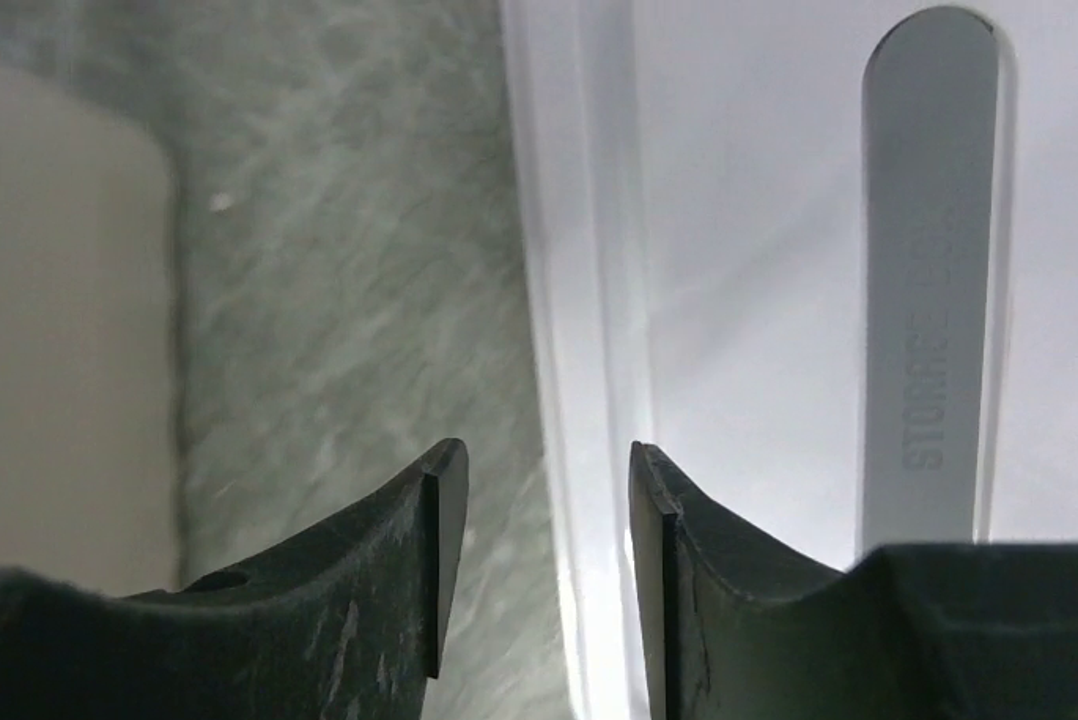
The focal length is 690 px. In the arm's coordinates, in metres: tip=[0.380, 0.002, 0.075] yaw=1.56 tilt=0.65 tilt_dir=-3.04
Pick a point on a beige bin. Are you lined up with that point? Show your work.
Beige bin: at (35, 468)
Going straight down, the gripper lands at: (570, 402)
Error right in the image ~ -0.128 m
Error up in the image ~ -0.007 m
Image right, in the arm's axes = (cos(yaw), sin(yaw)) = (cos(1.56), sin(1.56)) = (0.011, 1.000)
Image up, in the arm's axes = (-sin(yaw), cos(yaw)) = (-1.000, 0.011)
Move = error right * image right + error up * image up = -0.128 * (0.011, 1.000) + (-0.007) * (-1.000, 0.011) = (0.006, -0.128) m
Target = tip + move = (0.380, 0.002) + (0.006, -0.128) = (0.386, -0.126) m
Length of the move = sqrt(0.006**2 + (-0.128)**2) = 0.128 m
Lined up (within 0.02 m)? 0.128 >= 0.02, so no
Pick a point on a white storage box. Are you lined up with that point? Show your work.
White storage box: at (819, 208)
Going straight down, the gripper lands at: (570, 402)
Error right in the image ~ 0.066 m
Error up in the image ~ 0.055 m
Image right, in the arm's axes = (cos(yaw), sin(yaw)) = (cos(1.56), sin(1.56)) = (0.011, 1.000)
Image up, in the arm's axes = (-sin(yaw), cos(yaw)) = (-1.000, 0.011)
Move = error right * image right + error up * image up = 0.066 * (0.011, 1.000) + 0.055 * (-1.000, 0.011) = (-0.054, 0.067) m
Target = tip + move = (0.380, 0.002) + (-0.054, 0.067) = (0.326, 0.069) m
Length of the move = sqrt((-0.054)**2 + 0.067**2) = 0.086 m
Lined up (within 0.02 m)? 0.086 >= 0.02, so no
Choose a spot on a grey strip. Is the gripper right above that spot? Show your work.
Grey strip: at (930, 82)
Going straight down, the gripper lands at: (570, 402)
Error right in the image ~ 0.091 m
Error up in the image ~ 0.085 m
Image right, in the arm's axes = (cos(yaw), sin(yaw)) = (cos(1.56), sin(1.56)) = (0.011, 1.000)
Image up, in the arm's axes = (-sin(yaw), cos(yaw)) = (-1.000, 0.011)
Move = error right * image right + error up * image up = 0.091 * (0.011, 1.000) + 0.085 * (-1.000, 0.011) = (-0.084, 0.092) m
Target = tip + move = (0.380, 0.002) + (-0.084, 0.092) = (0.296, 0.094) m
Length of the move = sqrt((-0.084)**2 + 0.092**2) = 0.125 m
Lined up (within 0.02 m)? 0.125 >= 0.02, so no
